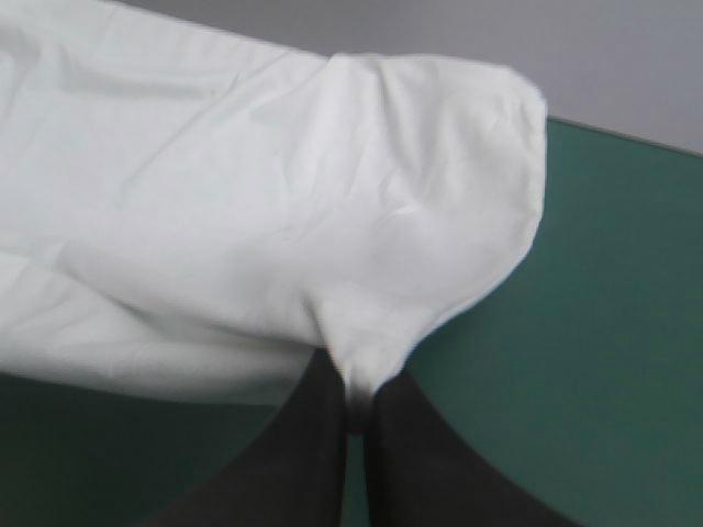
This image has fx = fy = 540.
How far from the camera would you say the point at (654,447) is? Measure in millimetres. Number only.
314

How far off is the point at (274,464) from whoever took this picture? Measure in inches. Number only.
2.9

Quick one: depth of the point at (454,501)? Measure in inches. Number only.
2.5

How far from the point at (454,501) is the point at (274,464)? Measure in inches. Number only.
0.9

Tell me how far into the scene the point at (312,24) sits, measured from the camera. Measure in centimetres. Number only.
44.7

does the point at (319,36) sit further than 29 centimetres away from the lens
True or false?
true

